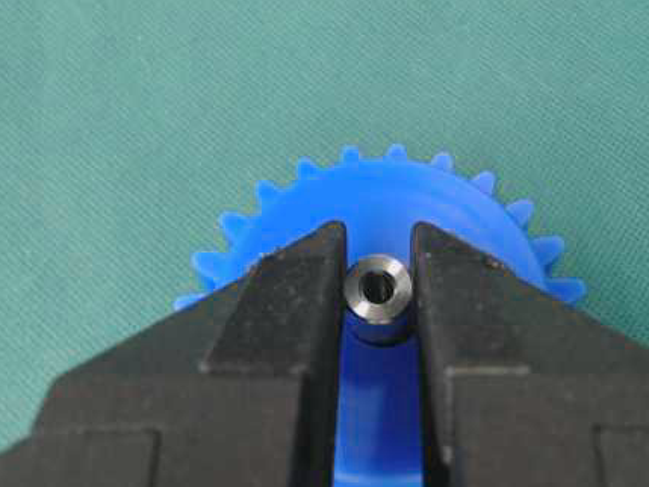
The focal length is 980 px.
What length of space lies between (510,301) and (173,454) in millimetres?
48

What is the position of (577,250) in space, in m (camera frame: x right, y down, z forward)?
(0.058, 0.002, 0.222)

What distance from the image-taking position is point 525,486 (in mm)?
80

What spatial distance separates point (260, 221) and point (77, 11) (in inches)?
4.06

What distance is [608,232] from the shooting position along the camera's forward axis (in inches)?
8.79

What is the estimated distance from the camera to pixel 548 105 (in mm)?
236

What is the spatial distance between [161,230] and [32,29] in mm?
65

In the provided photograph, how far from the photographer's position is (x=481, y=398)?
9.3 centimetres

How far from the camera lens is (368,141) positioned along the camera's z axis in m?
0.234

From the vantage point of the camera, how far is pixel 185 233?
0.743ft

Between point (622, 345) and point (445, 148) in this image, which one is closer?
point (622, 345)

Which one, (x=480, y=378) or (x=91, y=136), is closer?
(x=480, y=378)

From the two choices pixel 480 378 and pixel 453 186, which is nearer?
pixel 480 378

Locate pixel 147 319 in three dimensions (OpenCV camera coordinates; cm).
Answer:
(-3.9, 1.7, 21.9)

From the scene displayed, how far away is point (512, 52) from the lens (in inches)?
9.53

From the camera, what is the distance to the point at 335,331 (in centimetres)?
13.4

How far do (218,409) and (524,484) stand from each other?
0.090ft

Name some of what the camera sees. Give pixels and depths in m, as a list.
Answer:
- silver shaft [380,289]: 0.147 m
